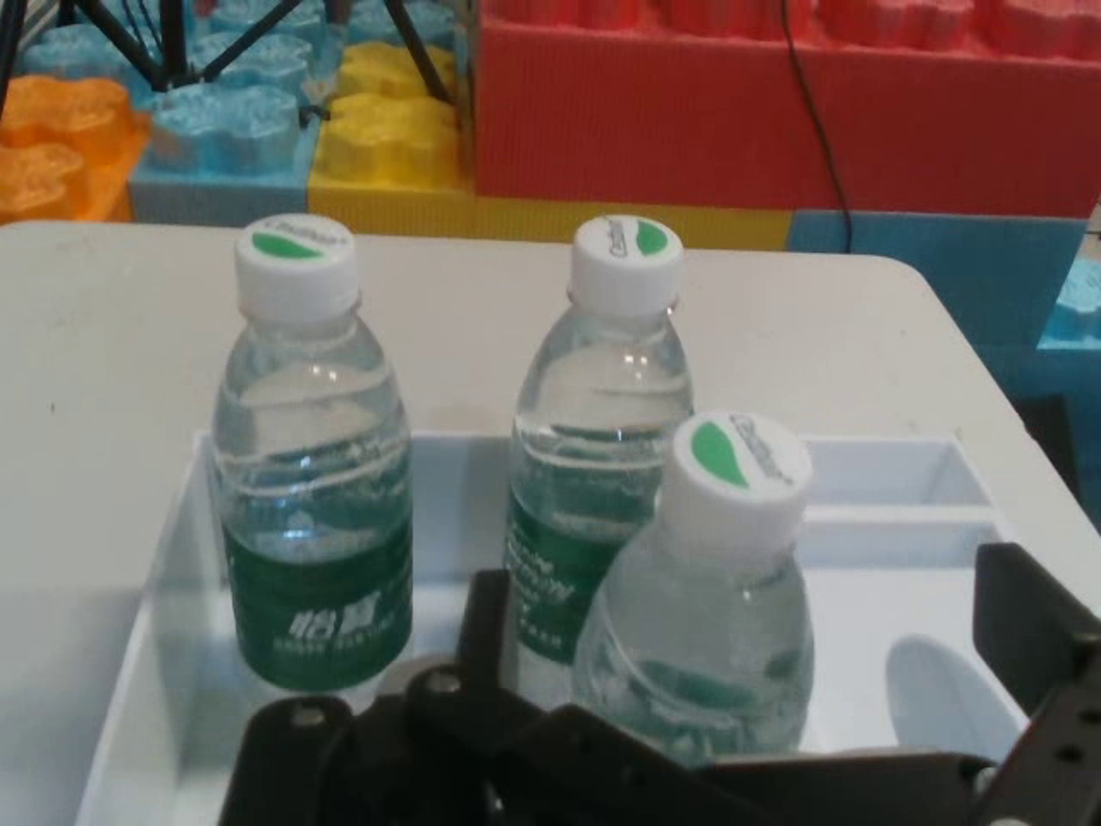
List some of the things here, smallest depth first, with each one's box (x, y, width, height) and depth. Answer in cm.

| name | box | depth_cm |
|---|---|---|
| clear plastic water bottle | [573, 413, 241, 353] | 23.5 |
| clear plastic water bottle | [213, 215, 198, 477] | 29.7 |
| clear plastic water bottle | [506, 217, 186, 490] | 31.5 |
| white plastic tray | [77, 435, 947, 391] | 38.0 |
| yellow toy block | [0, 76, 150, 148] | 85.8 |
| blue toy block | [129, 84, 191, 143] | 91.9 |
| yellow toy block | [311, 93, 150, 96] | 92.9 |
| red toy block | [475, 0, 626, 219] | 94.2 |
| black tripod | [0, 0, 451, 115] | 97.9 |
| blue toy block | [21, 24, 139, 84] | 102.9 |
| blue toy block | [191, 33, 122, 72] | 105.0 |
| blue toy block | [788, 212, 298, 136] | 105.1 |
| yellow toy block | [335, 43, 121, 55] | 106.1 |

